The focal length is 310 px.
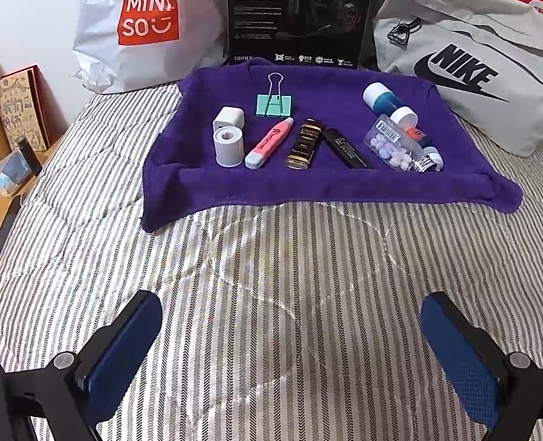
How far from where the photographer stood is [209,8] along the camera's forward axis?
35.9 cm

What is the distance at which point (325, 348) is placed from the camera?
0.207m

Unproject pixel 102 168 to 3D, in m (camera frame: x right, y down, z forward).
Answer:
(-0.197, -0.057, 0.320)

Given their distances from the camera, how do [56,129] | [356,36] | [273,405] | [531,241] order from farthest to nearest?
[56,129] → [356,36] → [531,241] → [273,405]

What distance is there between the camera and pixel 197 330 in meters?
0.216

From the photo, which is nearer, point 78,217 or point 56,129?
point 78,217

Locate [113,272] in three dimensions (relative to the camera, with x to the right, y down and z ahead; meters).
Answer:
(-0.137, 0.046, 0.244)

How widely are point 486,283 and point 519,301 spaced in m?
0.042

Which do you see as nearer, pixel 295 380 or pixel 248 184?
pixel 295 380

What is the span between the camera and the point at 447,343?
0.273ft

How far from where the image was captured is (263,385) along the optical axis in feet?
0.630

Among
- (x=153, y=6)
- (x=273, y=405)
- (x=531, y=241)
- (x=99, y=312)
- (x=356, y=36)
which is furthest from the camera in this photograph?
(x=356, y=36)

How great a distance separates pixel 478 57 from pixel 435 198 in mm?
231

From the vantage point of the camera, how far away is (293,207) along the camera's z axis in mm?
287

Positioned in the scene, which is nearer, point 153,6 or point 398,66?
point 153,6

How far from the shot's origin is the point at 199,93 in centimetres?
36.2

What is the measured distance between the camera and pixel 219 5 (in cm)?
38.7

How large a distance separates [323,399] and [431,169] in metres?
0.236

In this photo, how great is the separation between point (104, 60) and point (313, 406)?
0.480m

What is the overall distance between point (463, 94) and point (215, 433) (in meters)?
0.474

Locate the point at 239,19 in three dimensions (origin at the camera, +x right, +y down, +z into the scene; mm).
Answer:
(-52, -296, 390)

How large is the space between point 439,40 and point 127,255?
1.543 feet

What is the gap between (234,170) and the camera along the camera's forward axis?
263 millimetres
